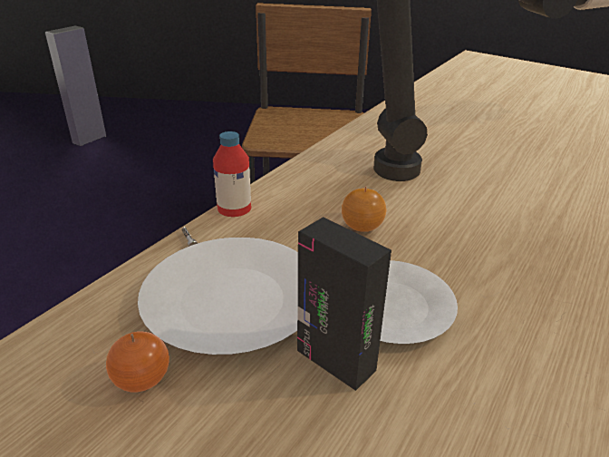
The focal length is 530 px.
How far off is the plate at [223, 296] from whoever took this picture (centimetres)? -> 71.5
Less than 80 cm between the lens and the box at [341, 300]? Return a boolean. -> true
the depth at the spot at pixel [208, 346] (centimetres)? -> 61.9
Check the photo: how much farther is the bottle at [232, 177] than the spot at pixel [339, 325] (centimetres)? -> 29.2
